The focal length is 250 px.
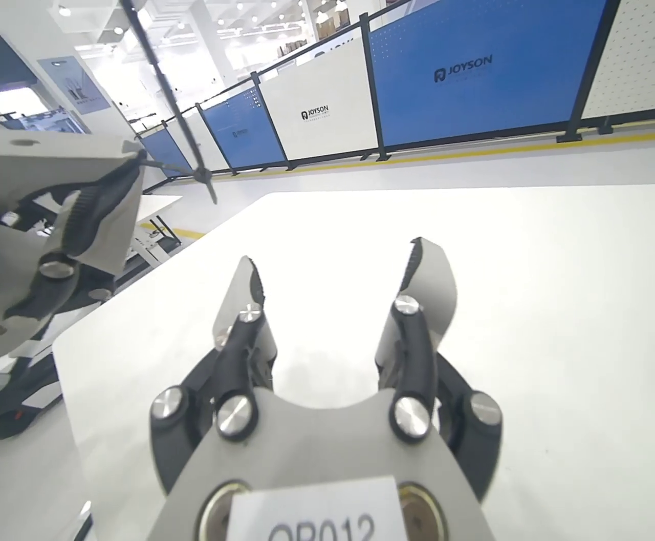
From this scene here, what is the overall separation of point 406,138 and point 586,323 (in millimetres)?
2388

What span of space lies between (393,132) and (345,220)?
2188 mm

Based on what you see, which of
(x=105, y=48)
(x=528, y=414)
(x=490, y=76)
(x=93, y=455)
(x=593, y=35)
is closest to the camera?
(x=528, y=414)

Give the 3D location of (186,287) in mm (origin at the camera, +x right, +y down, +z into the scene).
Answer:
(-267, 55, 424)

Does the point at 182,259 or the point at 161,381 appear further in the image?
the point at 182,259

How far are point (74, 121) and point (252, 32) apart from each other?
332.5 centimetres

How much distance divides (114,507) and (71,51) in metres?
6.02

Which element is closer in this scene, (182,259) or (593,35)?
(182,259)

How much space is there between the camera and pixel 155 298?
0.43 m

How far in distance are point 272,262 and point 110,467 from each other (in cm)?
29.4

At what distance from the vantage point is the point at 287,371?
9.55 inches

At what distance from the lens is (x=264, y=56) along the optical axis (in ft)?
14.59

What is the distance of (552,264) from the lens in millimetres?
251

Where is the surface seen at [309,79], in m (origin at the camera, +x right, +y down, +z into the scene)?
(-0.212, -1.790, 2.299)

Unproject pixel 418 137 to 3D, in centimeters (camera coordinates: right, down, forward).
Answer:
(82.2, -111.9, 214.6)

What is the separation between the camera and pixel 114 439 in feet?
0.77

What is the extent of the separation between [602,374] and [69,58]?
6.18m

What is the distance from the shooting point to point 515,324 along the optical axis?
0.710 feet

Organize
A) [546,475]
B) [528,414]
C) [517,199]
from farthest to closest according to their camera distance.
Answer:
[517,199], [528,414], [546,475]

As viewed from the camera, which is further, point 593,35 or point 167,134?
point 167,134

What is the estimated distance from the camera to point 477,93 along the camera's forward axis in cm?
173.0

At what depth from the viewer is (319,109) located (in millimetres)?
2445

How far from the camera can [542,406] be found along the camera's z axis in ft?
0.55
